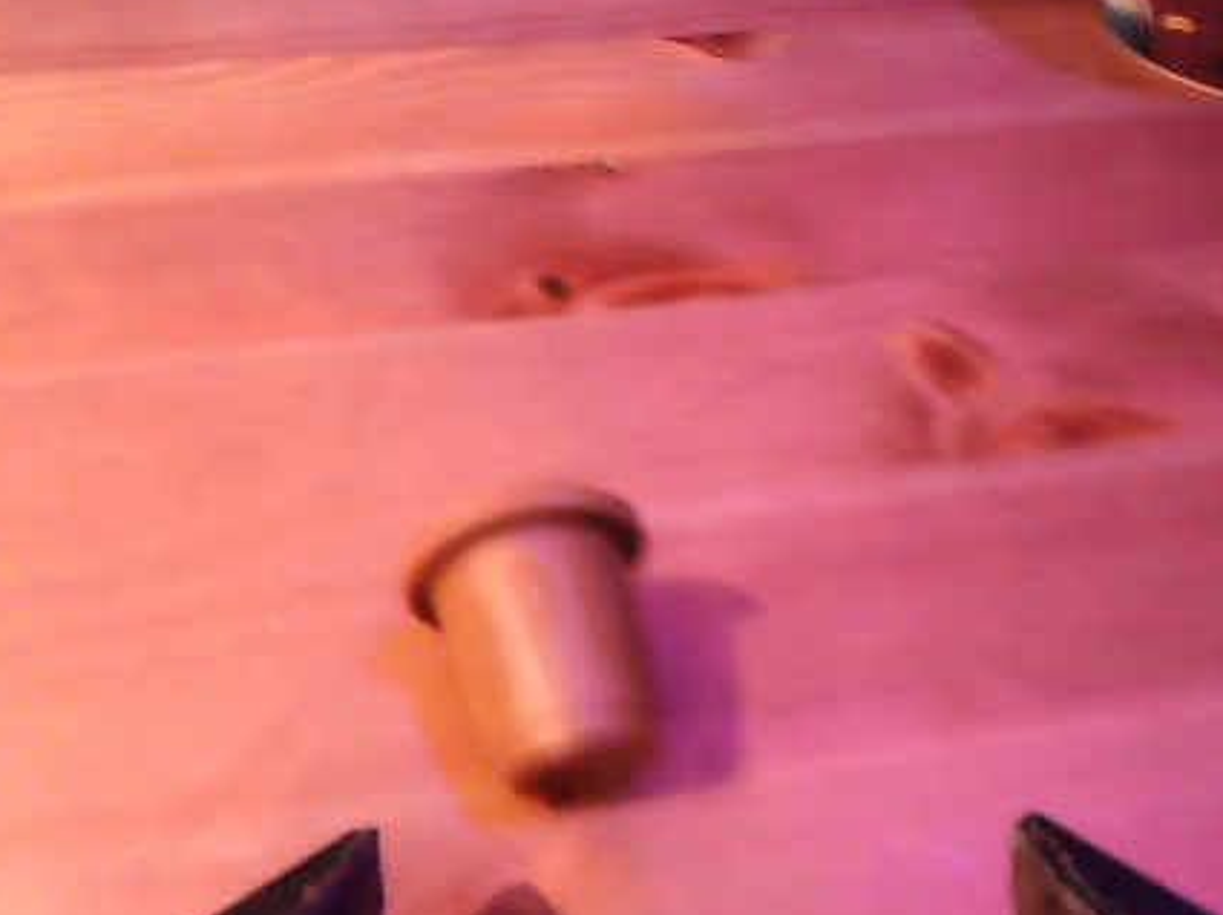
width of the capsule in scene ... 2.3 centimeters
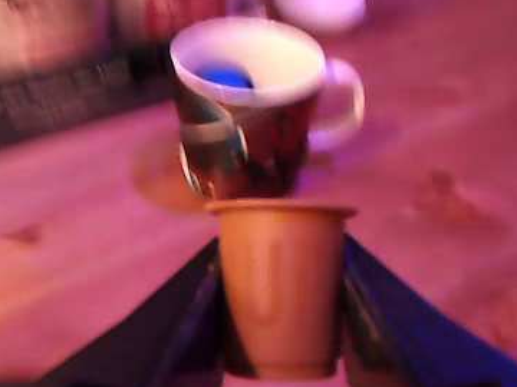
width of the brown coffee capsule in scene ... 1.9 centimeters
